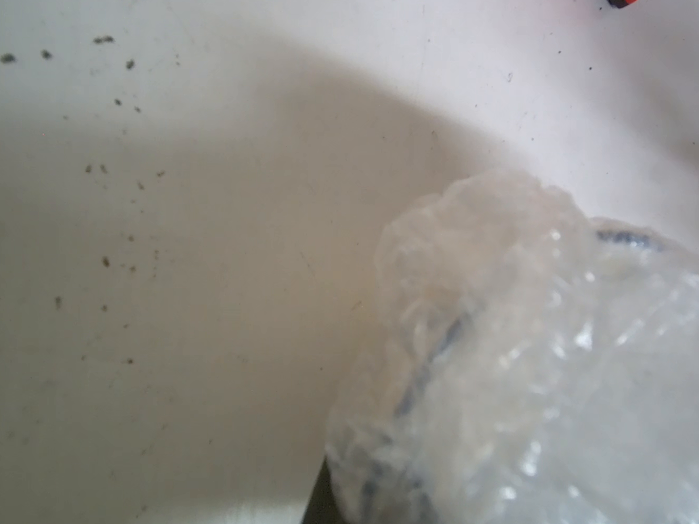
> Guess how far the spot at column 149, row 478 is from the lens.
Around 9.5 cm.
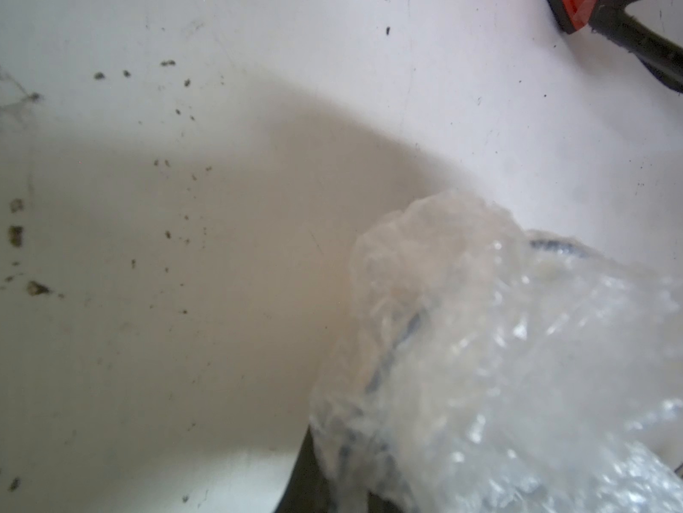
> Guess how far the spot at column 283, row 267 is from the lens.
Around 10.5 cm.
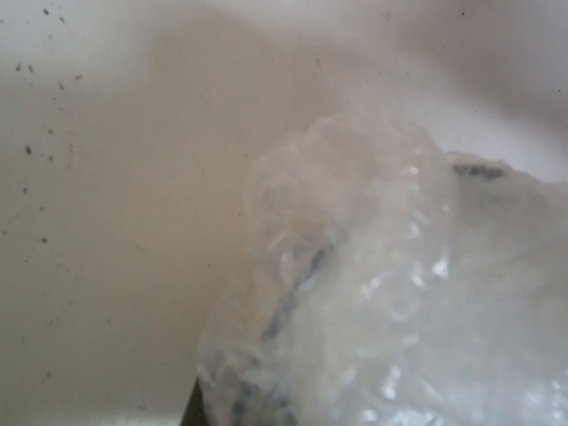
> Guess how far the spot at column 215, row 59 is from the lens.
Around 10.6 cm.
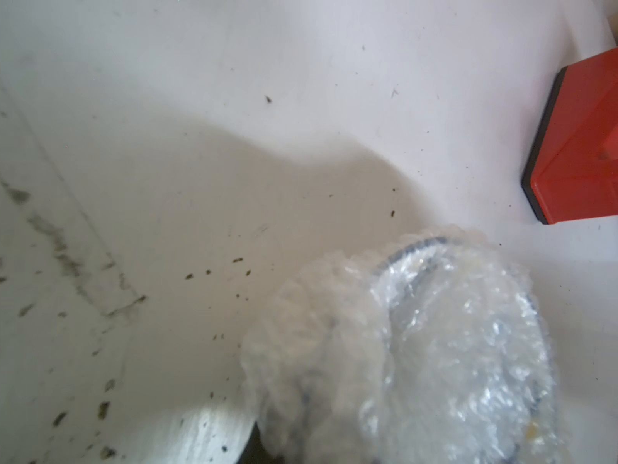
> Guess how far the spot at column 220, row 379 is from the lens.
Around 10.1 cm.
